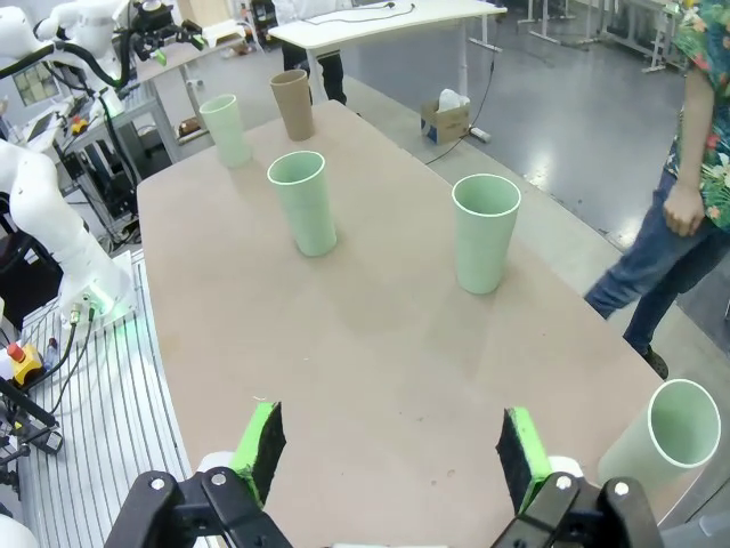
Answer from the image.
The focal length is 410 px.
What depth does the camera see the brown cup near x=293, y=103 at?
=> About 34.6 in.
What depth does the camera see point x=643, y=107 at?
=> About 102.7 in.
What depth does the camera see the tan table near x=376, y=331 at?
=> About 22.7 in.
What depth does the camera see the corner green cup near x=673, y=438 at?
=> About 12.6 in.
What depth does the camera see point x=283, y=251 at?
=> About 28.0 in.
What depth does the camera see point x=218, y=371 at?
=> About 22.4 in.
